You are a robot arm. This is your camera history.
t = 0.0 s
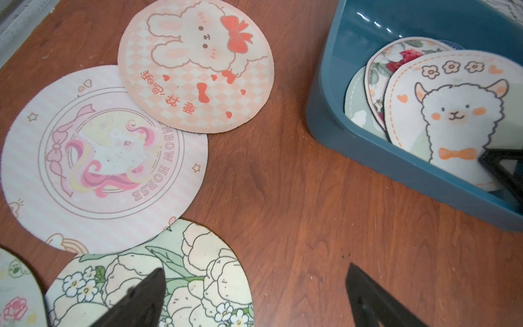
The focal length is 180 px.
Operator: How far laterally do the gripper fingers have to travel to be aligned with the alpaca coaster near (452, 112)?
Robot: Just about 262 mm to the right.
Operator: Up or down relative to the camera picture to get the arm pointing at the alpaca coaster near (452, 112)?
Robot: Up, in the camera frame.
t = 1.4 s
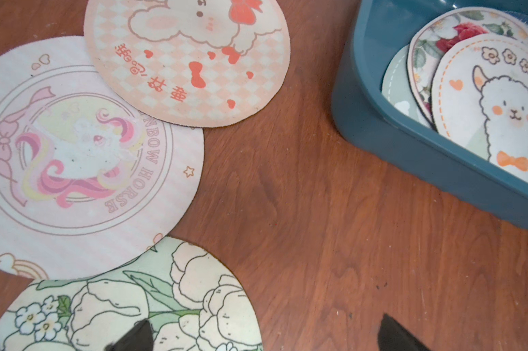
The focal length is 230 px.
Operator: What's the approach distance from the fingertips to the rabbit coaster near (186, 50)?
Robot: Still 171 mm.
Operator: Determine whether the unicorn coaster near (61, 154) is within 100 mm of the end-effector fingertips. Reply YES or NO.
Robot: NO.
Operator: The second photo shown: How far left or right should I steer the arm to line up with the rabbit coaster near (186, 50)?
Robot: 71 mm to the left, approximately.
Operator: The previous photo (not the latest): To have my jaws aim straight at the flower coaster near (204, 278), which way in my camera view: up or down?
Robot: Shift down, then it points at the flower coaster near (204, 278).
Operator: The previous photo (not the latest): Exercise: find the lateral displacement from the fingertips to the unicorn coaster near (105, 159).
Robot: I'd say 147 mm to the left.
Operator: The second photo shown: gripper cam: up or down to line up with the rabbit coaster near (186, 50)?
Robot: Up, in its own frame.
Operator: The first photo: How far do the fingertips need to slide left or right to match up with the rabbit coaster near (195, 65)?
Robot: Looks like 72 mm to the left.
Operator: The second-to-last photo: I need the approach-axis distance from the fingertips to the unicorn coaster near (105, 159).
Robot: Approximately 99 mm.
